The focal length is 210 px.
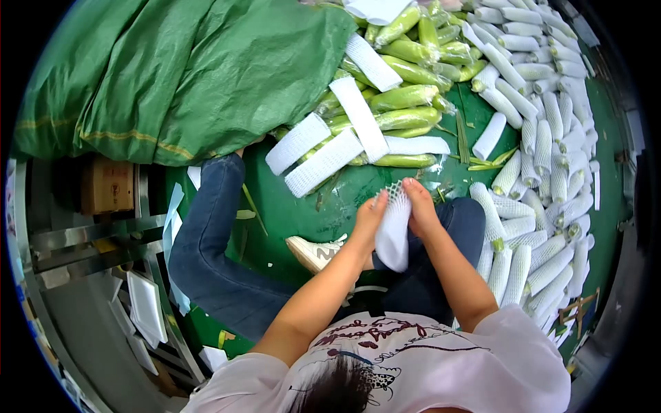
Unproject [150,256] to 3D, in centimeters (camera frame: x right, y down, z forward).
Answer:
(-71.4, 21.4, 60.9)

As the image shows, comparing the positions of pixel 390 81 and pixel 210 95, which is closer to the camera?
pixel 210 95

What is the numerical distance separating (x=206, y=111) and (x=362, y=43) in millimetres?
418

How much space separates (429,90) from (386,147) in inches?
7.65

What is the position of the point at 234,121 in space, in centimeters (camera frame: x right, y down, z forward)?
(-21.3, -18.8, 42.5)

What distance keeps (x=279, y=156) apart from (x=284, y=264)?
0.352m

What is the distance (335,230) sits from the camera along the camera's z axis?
0.657 meters

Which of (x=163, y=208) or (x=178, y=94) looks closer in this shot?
(x=178, y=94)

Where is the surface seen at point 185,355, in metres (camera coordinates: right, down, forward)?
(-0.672, 0.723, 0.633)

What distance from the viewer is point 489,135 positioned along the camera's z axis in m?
0.542

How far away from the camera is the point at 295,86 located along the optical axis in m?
0.465

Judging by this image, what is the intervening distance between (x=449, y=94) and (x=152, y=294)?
1.359 meters

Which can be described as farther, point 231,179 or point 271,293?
point 231,179

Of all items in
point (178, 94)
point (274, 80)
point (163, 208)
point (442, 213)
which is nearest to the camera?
point (178, 94)

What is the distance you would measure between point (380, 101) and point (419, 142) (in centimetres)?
17.0

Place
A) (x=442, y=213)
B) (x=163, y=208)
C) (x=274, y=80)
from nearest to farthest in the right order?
1. (x=274, y=80)
2. (x=442, y=213)
3. (x=163, y=208)

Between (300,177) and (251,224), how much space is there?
0.276 m

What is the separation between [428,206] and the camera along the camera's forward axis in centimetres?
39.1

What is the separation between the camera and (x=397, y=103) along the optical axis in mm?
483

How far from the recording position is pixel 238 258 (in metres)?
0.701

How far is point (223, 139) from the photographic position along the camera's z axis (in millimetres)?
459

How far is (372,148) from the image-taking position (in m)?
0.488

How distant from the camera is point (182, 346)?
63.4 centimetres
